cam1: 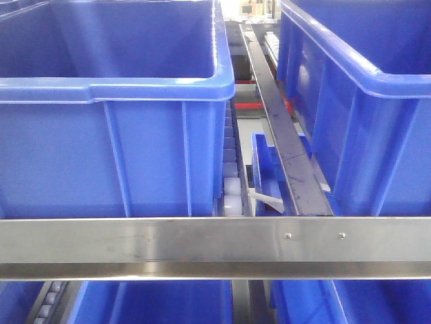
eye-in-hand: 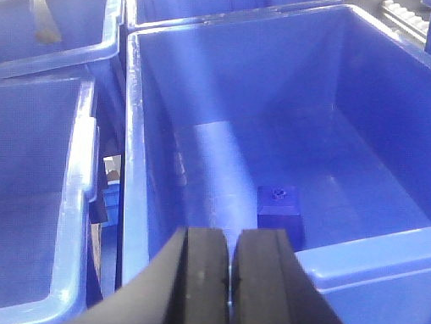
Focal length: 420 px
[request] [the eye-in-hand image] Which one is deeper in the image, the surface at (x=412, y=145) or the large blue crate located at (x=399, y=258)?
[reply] the surface at (x=412, y=145)
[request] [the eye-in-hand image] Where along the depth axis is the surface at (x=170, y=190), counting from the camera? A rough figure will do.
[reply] ~54 centimeters
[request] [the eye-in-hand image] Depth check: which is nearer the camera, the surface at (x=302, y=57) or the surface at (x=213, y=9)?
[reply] the surface at (x=302, y=57)
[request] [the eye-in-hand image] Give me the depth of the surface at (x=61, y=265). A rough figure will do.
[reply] ~28 centimeters
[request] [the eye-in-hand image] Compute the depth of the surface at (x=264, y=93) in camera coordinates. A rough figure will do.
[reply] ~69 centimeters
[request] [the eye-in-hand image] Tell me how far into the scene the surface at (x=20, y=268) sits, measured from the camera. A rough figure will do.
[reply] ~48 centimeters
